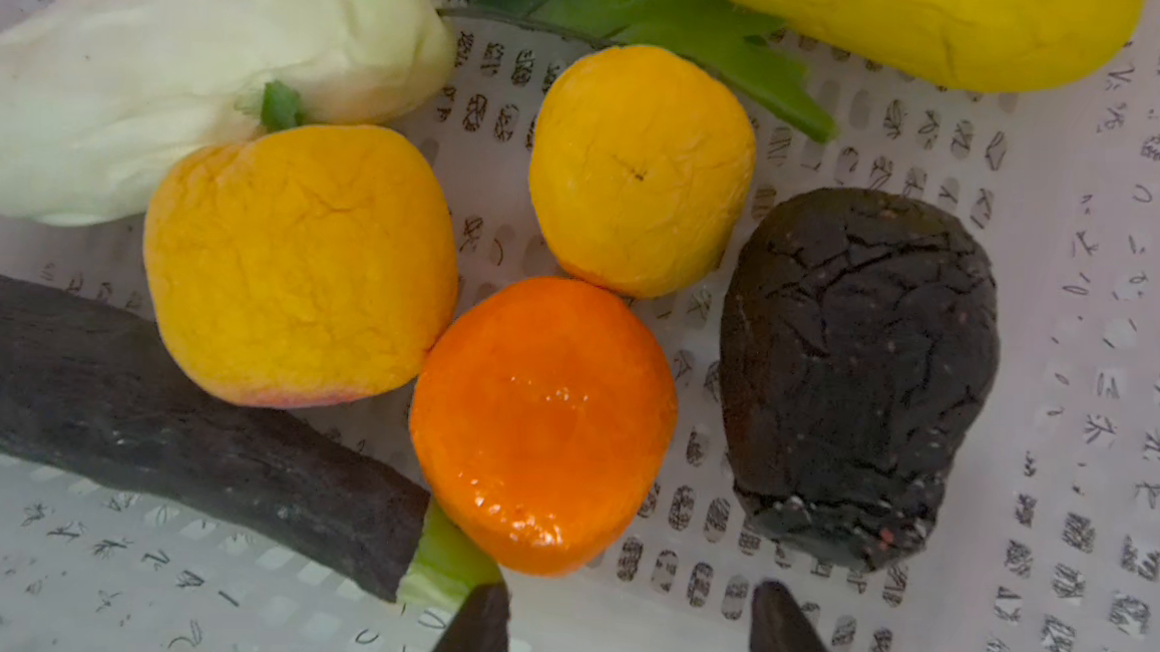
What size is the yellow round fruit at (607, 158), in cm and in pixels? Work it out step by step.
Physical size ~ 4.8 cm
Edges: (535, 130), (741, 210)
Size in the image = sqrt((741 - 535)**2 + (210 - 130)**2) = 221 px
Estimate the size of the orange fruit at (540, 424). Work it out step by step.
Physical size ~ 5.4 cm
Edges: (449, 516), (642, 323)
Size in the image = sqrt((642 - 449)**2 + (516 - 323)**2) = 273 px
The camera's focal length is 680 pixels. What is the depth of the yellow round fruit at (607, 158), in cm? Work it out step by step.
Distance = focal length * physical size / size in the image = 680 * 4.8 / 221 = 14.8 cm
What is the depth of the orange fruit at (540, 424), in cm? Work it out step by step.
Distance = focal length * physical size / size in the image = 680 * 5.4 / 273 = 13.5 cm
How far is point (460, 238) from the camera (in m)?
0.190
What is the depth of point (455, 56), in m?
0.177
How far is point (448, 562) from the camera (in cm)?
14.4
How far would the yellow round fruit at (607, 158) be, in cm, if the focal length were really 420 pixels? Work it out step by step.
Distance = focal length * physical size / size in the image = 420 * 4.8 / 221 = 9.1 cm
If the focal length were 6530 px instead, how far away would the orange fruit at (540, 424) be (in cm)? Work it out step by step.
Distance = focal length * physical size / size in the image = 6530 * 5.4 / 273 = 129.2 cm
